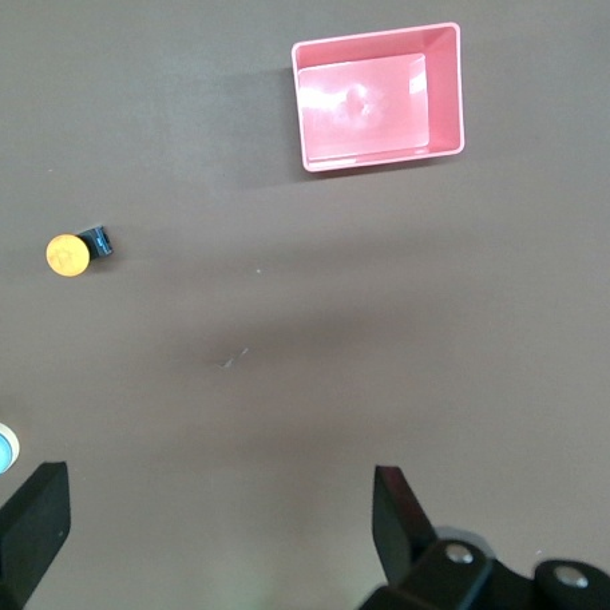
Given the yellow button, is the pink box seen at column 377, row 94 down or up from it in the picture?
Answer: up
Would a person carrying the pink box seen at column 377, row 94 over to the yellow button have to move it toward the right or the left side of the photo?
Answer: left
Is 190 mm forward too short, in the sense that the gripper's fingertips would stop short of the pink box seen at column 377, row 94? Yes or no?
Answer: Yes.
